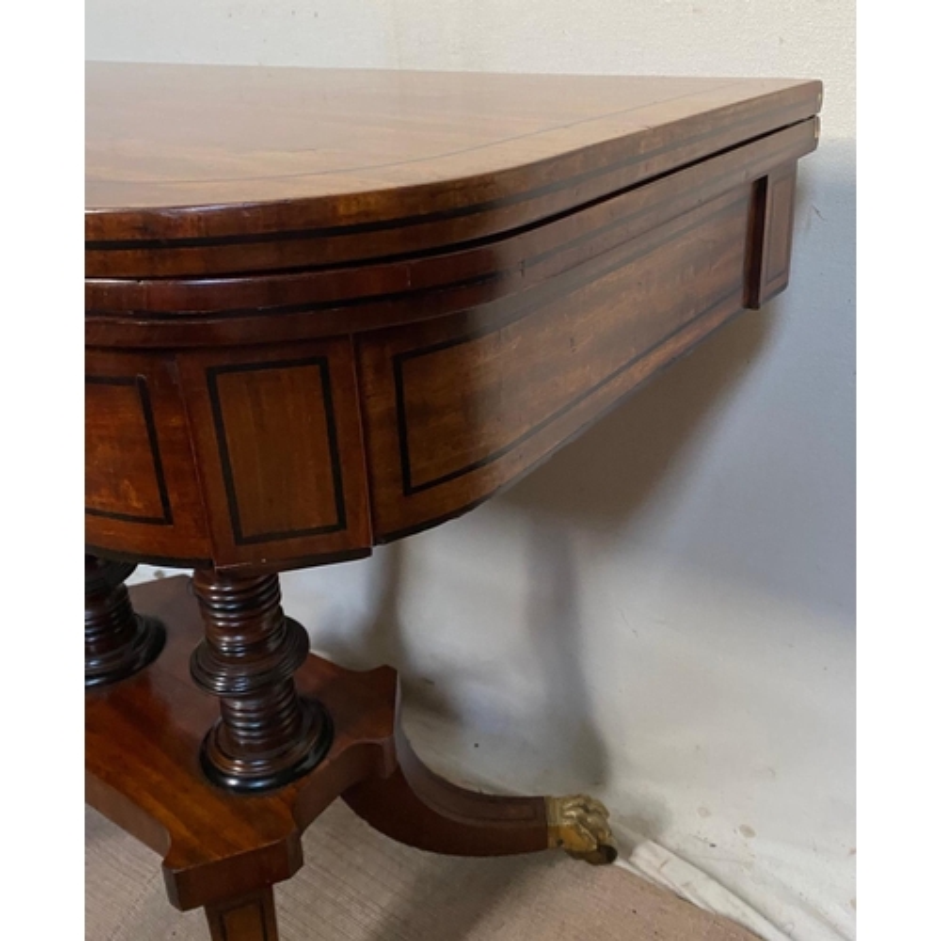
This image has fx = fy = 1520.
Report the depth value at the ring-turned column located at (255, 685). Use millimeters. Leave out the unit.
1101
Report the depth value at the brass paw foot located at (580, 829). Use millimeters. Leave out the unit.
1415
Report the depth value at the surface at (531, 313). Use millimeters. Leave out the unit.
872
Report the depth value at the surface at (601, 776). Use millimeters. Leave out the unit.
1612
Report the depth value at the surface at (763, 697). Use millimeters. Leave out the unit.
1456
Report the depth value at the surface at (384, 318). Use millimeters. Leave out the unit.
794
